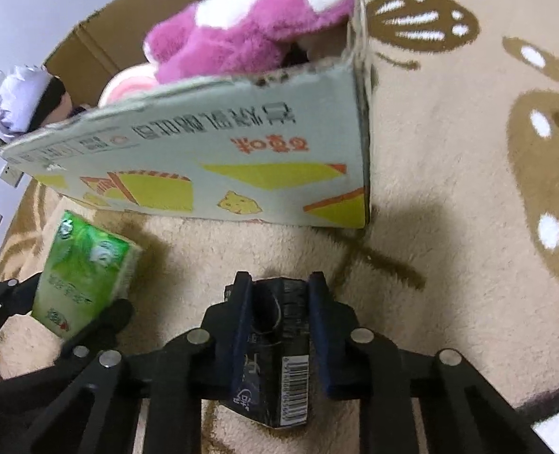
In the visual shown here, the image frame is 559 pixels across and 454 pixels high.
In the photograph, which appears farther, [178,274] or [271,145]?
[178,274]

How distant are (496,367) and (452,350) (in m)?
0.08

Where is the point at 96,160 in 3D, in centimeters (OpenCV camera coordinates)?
(-8.8, -3.0, 11.8)

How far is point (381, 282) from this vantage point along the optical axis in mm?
140

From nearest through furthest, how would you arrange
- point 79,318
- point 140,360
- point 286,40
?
point 140,360 < point 286,40 < point 79,318

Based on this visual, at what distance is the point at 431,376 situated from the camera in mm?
67

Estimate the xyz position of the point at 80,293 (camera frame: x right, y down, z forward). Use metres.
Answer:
(-0.113, 0.040, 0.136)

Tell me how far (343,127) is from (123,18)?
0.751 ft

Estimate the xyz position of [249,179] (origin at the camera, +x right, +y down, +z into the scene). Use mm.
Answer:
(-12, -19, 116)

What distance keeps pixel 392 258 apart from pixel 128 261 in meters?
0.14

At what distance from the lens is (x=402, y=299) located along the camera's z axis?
0.13 m

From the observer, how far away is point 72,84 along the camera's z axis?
0.19 metres

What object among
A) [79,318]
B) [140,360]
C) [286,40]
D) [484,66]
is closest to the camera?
[140,360]

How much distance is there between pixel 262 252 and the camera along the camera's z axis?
16.7 centimetres

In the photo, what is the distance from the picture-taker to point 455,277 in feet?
0.42

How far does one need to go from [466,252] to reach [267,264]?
109 millimetres

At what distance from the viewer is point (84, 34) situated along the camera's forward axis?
18.0 cm

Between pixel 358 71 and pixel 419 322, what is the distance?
11.8 cm

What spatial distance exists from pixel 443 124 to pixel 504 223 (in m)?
0.07

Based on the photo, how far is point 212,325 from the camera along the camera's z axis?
0.292 ft

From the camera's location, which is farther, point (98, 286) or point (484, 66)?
point (484, 66)

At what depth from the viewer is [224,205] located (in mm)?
151

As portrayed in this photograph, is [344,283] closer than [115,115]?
No
